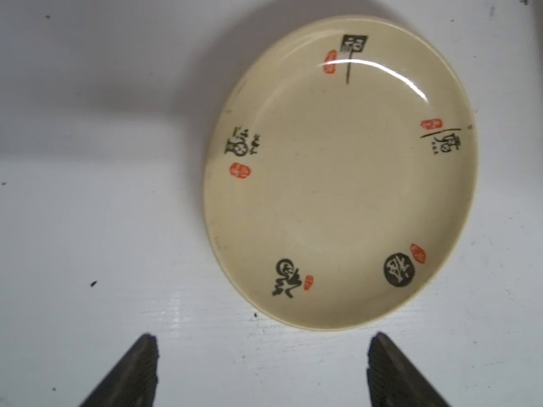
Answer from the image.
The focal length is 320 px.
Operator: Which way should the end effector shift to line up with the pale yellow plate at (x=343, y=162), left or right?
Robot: Right.
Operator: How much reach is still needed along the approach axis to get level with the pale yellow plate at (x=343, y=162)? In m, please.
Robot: 0.093 meters.
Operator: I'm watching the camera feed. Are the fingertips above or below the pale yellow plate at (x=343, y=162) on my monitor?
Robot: Below.
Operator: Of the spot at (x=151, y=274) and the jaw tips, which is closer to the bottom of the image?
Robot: The jaw tips.
